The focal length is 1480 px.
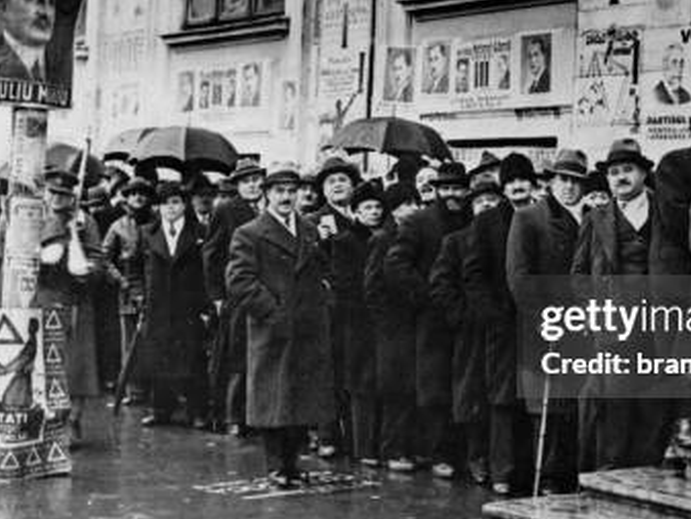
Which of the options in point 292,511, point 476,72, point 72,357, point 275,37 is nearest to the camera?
point 292,511

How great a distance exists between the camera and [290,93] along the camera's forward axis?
14371mm

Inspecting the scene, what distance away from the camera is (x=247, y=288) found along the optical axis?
8.49m

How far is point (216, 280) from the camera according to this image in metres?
11.0

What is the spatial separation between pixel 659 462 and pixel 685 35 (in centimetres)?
347

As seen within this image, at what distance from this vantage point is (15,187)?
866cm

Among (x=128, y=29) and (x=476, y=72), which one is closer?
(x=476, y=72)

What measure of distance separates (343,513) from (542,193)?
7.36ft

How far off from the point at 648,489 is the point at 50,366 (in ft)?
12.7

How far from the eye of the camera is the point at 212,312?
11331mm

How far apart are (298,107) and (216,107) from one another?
1.60 m

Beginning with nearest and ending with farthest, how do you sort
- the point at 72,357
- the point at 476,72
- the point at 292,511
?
the point at 292,511
the point at 72,357
the point at 476,72

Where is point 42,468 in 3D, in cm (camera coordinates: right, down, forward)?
(-175, 120, 867)

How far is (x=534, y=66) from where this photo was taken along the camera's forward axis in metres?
11.7

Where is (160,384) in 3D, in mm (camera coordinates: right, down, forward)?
(-1385, 937, 11230)

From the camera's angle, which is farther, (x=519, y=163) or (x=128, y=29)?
(x=128, y=29)

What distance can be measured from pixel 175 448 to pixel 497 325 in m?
2.73

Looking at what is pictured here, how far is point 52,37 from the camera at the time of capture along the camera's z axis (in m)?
8.62

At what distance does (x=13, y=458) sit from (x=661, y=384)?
365 centimetres

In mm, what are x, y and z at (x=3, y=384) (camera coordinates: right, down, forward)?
(-1934, 704, 8485)

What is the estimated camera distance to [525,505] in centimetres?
751

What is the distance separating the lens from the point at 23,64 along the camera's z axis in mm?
8544
